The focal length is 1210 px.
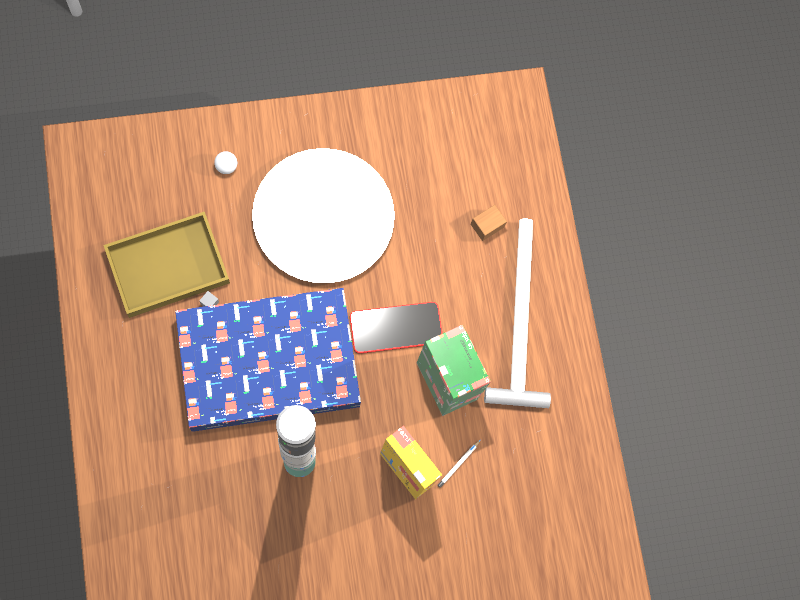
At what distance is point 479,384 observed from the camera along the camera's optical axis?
1.907 metres

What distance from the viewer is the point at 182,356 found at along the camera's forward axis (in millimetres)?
2004

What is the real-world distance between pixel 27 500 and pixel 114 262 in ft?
2.899

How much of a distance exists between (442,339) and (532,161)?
447 mm

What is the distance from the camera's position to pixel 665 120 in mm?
3061

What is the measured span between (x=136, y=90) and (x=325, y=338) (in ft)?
4.047

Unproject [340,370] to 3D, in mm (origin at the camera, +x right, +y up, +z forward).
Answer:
(-99, -117, 2016)

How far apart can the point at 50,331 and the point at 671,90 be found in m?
1.644

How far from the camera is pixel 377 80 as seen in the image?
3.034 m

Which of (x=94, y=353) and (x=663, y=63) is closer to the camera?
(x=94, y=353)

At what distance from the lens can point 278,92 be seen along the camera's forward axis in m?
3.007

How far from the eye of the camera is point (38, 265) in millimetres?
2853

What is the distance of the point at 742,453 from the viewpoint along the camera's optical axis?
9.372ft

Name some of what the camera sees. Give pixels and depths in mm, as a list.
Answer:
- block (488, 222): 2117 mm
- plate (323, 215): 2132 mm

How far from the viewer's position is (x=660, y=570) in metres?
2.774

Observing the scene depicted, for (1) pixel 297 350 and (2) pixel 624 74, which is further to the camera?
(2) pixel 624 74

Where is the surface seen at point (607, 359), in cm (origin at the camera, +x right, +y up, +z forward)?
(49.6, -14.2, 289.2)

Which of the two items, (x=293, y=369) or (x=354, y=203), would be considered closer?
(x=293, y=369)
